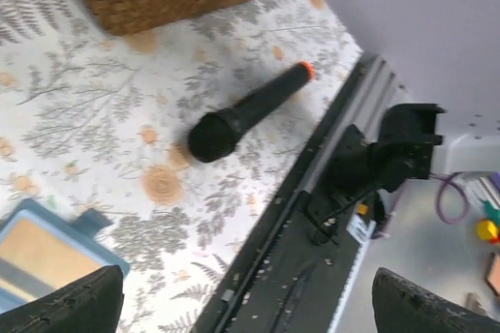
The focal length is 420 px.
Does the black microphone need to move down or up in the image so that it reaches the tan-gold credit card? Answer: down
Which horizontal direction in the frame should the gripper slide to get away from the black microphone? Answer: right
If the tan-gold credit card were picked up and set down at the black microphone, which way would it have moved across the image: left or right? Answer: right
Moving 140 mm along the pointing direction, do the gripper's fingertips overshoot the black microphone? Reply YES or NO. Answer: NO
